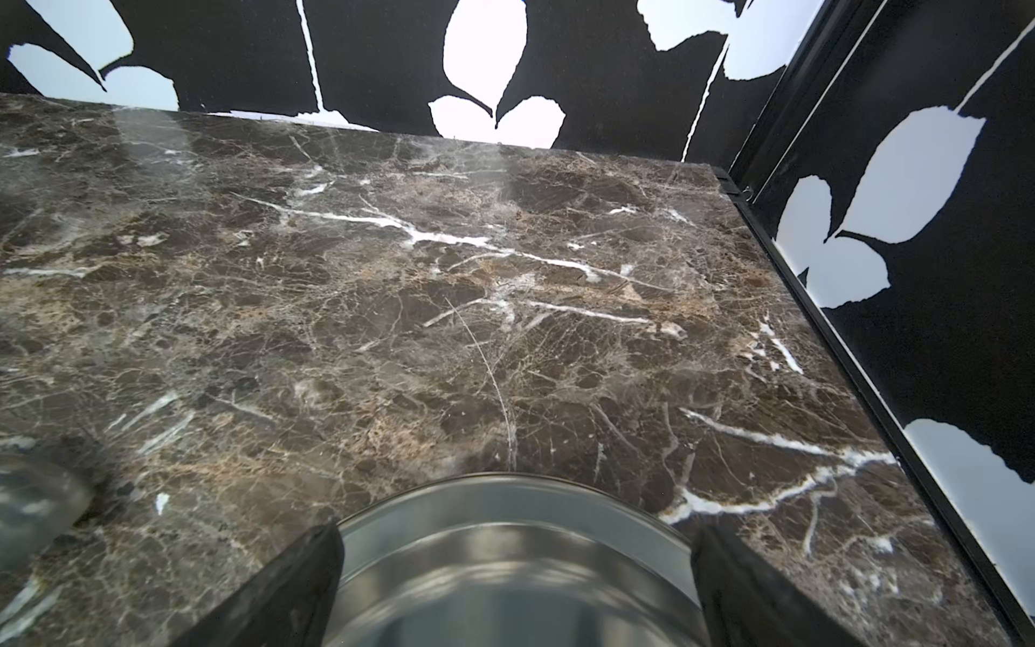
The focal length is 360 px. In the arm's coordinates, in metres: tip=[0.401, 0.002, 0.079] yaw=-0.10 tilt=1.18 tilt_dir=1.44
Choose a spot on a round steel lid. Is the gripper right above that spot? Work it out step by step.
Round steel lid: at (483, 558)
Where the gripper would land: (502, 582)
Gap right in the image: about -0.008 m
Gap up in the image: about 0.007 m
Image right, in the arm's axes = (cos(yaw), sin(yaw)) = (cos(-0.10), sin(-0.10)) = (0.995, -0.100)
Image up, in the arm's axes = (-sin(yaw), cos(yaw)) = (0.100, 0.995)
Move = gap right * image right + gap up * image up = -0.008 * (0.995, -0.100) + 0.007 * (0.100, 0.995) = (-0.007, 0.008) m
Goal = tip + move = (0.401, 0.002) + (-0.007, 0.008) = (0.394, 0.010) m
Distance to move = sqrt((-0.007)^2 + 0.008^2) = 0.011 m
Lined up (within 0.02 m)? 0.011 < 0.02, so yes
